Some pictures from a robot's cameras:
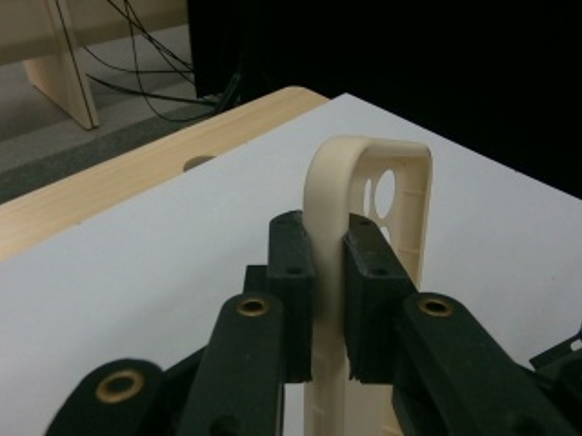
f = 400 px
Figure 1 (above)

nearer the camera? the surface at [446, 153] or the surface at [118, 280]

surface at [118, 280]

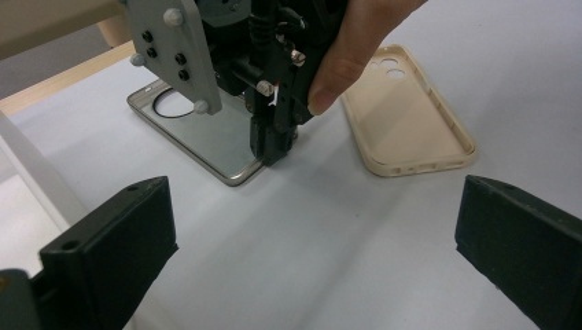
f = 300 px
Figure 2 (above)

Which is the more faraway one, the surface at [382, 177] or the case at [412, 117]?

case at [412, 117]

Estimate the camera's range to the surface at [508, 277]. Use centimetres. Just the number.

7.1

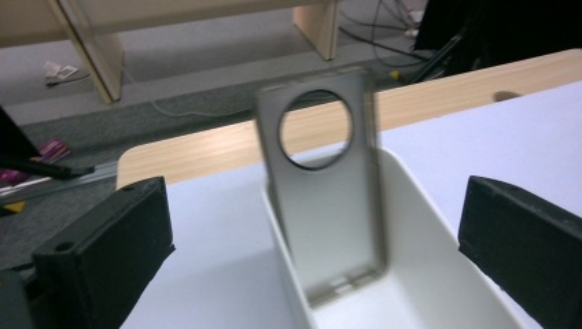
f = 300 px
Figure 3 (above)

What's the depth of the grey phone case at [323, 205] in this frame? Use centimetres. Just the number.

20.2

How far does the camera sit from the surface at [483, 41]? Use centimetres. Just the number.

127.7

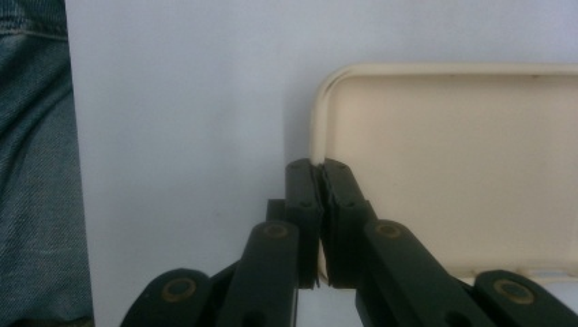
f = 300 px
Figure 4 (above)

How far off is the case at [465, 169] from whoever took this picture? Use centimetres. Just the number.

11.7

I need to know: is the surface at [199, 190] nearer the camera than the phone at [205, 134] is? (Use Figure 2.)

Yes.

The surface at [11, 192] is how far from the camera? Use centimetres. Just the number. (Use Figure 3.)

112.6

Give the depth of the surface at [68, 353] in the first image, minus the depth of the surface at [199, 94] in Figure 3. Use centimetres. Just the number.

-131.2

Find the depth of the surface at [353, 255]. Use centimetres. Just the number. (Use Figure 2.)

18.5

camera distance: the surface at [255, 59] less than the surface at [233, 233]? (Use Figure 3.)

No.

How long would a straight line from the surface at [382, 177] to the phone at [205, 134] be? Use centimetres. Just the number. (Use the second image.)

16.0

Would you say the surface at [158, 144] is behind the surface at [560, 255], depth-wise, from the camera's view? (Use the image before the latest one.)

Yes.

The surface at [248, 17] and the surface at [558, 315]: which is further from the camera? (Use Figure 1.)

surface at [248, 17]

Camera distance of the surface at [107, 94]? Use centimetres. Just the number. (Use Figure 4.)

12.3

